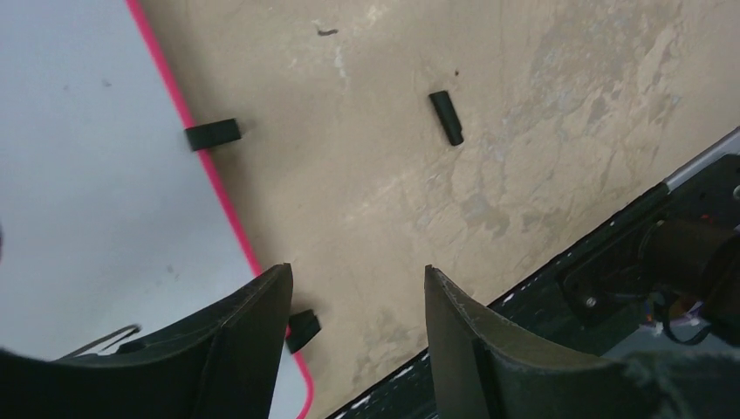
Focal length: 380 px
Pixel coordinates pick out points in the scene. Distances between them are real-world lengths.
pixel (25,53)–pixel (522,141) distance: 0.299 metres
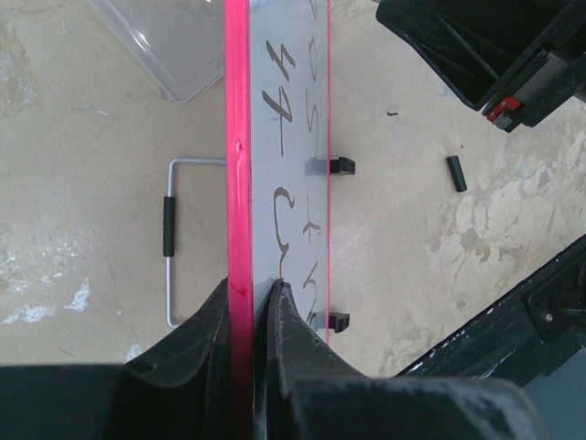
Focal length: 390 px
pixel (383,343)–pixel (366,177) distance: 0.180 metres
